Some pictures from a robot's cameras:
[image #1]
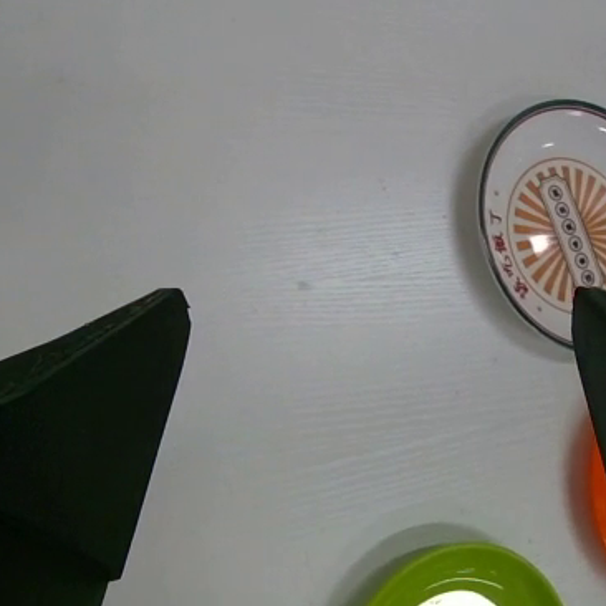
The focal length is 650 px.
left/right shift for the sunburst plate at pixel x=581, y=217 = Right 13.6 centimeters
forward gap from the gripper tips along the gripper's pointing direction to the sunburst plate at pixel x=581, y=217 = 21.6 centimeters
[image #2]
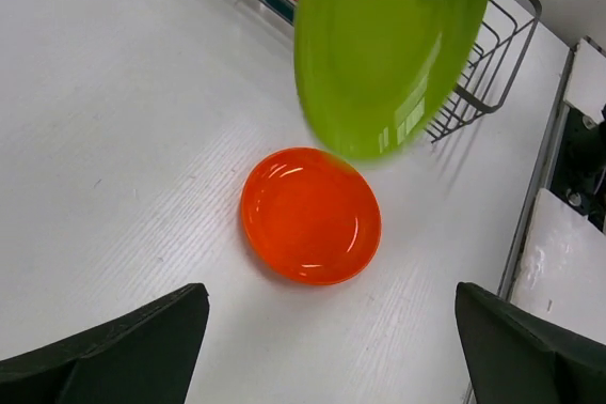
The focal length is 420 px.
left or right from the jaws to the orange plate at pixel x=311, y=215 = Left
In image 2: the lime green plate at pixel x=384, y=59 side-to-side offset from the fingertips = Right 2.8 centimeters
